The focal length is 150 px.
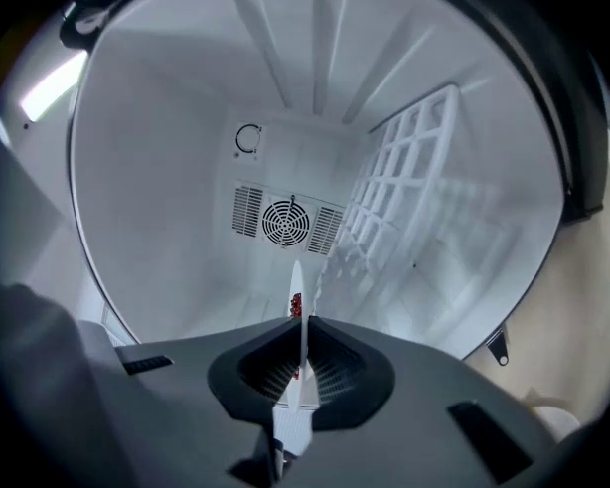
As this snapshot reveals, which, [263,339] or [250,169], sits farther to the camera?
[250,169]

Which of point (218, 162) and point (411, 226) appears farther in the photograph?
point (218, 162)

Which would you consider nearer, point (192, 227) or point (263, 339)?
point (263, 339)

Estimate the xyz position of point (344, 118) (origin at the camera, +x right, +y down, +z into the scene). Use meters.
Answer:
(0.050, -0.162, 0.158)

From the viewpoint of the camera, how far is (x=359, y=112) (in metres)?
0.13

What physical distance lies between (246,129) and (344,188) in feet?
0.60

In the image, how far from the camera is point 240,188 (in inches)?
9.37

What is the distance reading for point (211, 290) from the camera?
0.914 feet

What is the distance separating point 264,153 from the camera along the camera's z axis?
213 mm

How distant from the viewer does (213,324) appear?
0.747 feet

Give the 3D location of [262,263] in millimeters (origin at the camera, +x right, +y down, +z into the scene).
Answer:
(-87, 41, 301)

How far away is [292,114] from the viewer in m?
0.18

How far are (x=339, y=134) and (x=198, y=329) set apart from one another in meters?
0.39

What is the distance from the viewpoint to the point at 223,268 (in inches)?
12.02

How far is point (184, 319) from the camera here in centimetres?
20.0

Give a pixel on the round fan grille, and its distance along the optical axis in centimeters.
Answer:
(284, 222), 25.0 centimeters

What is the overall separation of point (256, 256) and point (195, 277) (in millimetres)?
122

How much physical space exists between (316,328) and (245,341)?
45 millimetres
